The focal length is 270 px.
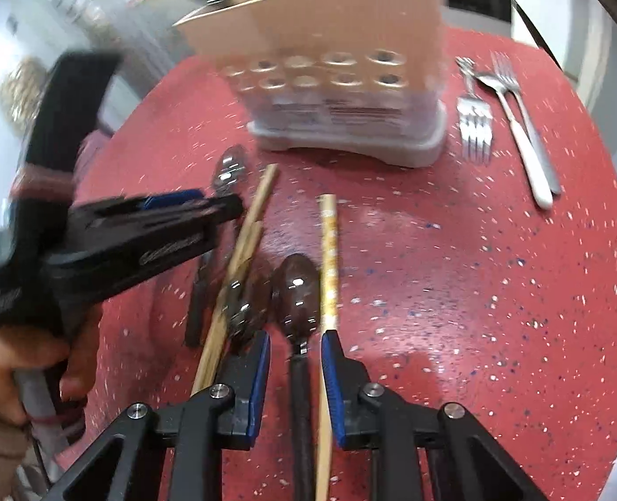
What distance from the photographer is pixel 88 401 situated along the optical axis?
0.166m

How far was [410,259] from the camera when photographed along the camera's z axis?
149 millimetres

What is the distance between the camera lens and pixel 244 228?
18.8 cm

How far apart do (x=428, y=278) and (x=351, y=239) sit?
52 mm

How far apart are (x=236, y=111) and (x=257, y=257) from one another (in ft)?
0.647

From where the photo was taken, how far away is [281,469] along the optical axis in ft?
0.375

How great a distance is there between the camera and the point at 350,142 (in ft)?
0.569

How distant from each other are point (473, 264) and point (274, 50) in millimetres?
164

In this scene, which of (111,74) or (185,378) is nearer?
(111,74)

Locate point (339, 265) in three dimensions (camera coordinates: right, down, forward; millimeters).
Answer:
(18, 9, 160)

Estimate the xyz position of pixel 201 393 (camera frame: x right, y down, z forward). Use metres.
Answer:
(-0.033, 0.044, 0.071)

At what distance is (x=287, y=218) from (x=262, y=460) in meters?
0.156

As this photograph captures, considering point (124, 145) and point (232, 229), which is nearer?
point (232, 229)

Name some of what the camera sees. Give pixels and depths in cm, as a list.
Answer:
- pale patterned chopstick (329, 252): 15.9 cm

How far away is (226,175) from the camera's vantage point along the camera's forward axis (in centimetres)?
21.1

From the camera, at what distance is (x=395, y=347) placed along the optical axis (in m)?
0.130

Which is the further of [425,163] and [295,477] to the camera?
[425,163]

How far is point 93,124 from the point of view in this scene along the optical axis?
0.235ft
